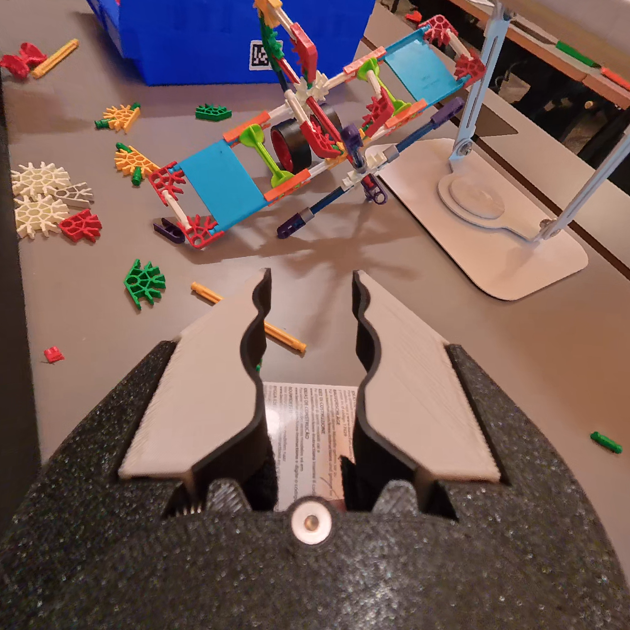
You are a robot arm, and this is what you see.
Operator: distance camera the orange rod near <283, 334>
Robot: 8.5 inches
Operator: Work out how far the bin near <218, 4> is from the orange rod near <283, 334>.
Robot: 13.1 inches
Operator: Where along the depth axis is the printed paper sheet near <307, 427>, counting from the camera?
Robot: 7.0 inches
Operator: Is the bin near <218, 4> nearer the camera than the point at <458, 316> is? Return a boolean.
Robot: false
Operator: The point at <259, 106> and the point at <392, 323>: which one is nearer to the camera?
Robot: the point at <392, 323>
Operator: Say how far the point at <6, 573> is from the point at <259, 106>.
Robot: 16.8 inches
Operator: So how far away from us is the point at <590, 454> in this picture?
Robot: 8.8 inches
Operator: Which is at less depth: the point at <6, 573> or the point at <348, 115>?
Robot: the point at <6, 573>
